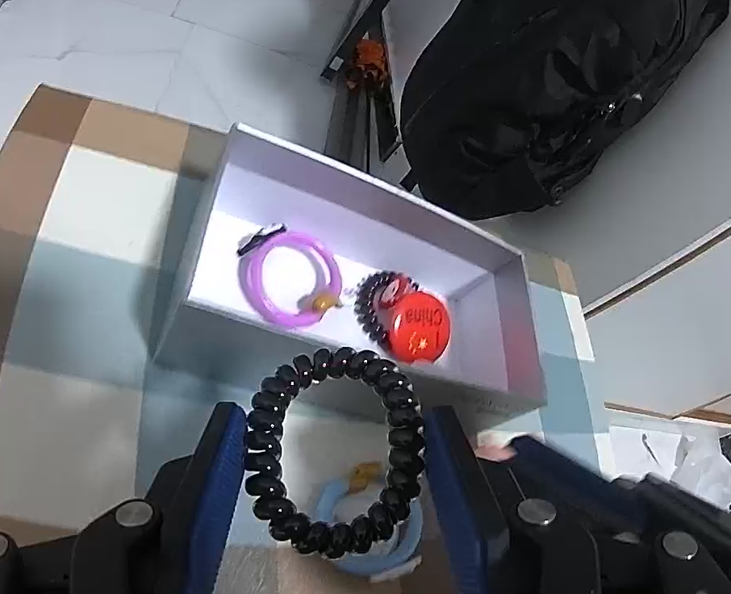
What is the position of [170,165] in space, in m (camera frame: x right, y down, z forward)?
(-0.108, -0.074, 0.256)

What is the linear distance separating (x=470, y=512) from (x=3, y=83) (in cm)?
95.3

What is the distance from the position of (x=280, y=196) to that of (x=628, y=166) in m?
0.443

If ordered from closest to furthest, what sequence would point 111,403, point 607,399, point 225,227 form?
point 111,403, point 225,227, point 607,399

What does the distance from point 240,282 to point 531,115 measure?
0.380m

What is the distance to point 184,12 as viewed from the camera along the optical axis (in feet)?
3.181

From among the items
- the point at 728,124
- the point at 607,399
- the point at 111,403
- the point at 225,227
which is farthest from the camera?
the point at 607,399

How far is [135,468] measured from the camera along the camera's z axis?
0.179m

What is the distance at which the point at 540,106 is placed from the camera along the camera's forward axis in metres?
0.463

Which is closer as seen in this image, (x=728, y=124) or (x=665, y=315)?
(x=728, y=124)

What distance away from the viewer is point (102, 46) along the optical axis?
2.613 ft

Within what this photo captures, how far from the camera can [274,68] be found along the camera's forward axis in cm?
103.2

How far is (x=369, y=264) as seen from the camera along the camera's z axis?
0.294 meters

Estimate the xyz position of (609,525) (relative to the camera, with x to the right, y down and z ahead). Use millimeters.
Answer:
(85, 78, 143)

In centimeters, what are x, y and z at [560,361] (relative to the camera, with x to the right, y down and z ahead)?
(15.1, 5.0, 36.3)

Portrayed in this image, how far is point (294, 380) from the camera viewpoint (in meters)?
0.126

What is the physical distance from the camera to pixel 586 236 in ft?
1.798

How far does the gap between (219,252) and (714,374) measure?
97.9 centimetres

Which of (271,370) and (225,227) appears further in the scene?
(225,227)

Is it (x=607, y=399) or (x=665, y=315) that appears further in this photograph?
(x=607, y=399)

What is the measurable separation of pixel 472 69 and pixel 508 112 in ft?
0.270

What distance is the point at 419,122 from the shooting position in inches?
23.81

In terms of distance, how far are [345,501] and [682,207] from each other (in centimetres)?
44.1
